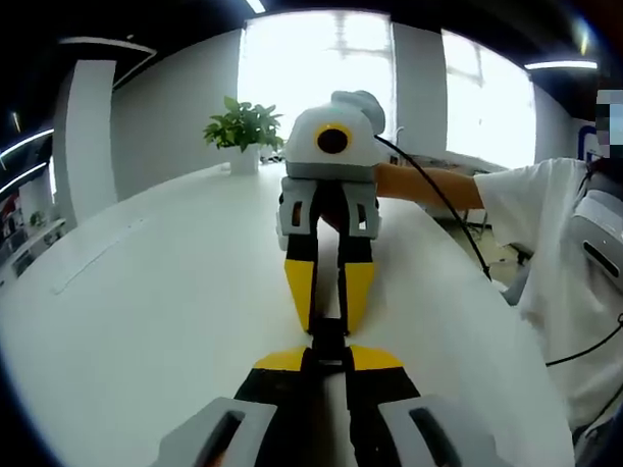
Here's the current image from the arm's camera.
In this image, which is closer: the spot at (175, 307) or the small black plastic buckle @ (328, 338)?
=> The nearer one is the small black plastic buckle @ (328, 338).
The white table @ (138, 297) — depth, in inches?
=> Looks like 6.3 inches.
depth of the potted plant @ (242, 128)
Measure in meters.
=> That's 0.825 meters.
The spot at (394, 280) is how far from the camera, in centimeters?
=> Its depth is about 18.7 centimeters.
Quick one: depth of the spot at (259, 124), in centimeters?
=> About 84.9 centimeters.
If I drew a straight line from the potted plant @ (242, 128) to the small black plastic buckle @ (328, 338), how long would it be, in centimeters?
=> Close to 92.6 centimeters.
